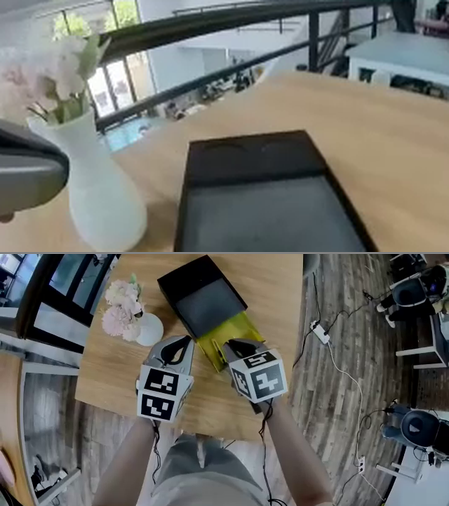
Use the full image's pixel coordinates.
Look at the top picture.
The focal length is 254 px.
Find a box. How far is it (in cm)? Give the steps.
Position in the image: (264, 210)
Edges: (178, 214), (349, 200)
Size in the image = sqrt((349 - 178)**2 + (214 - 200)**2) = 172 px
True size ~ 20.7 cm
Distance = focal length * true size / size in the image = 254 * 20.7 / 172 = 30.6 cm
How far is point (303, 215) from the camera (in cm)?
28.0
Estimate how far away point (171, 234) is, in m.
0.371
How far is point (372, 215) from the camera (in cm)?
33.6
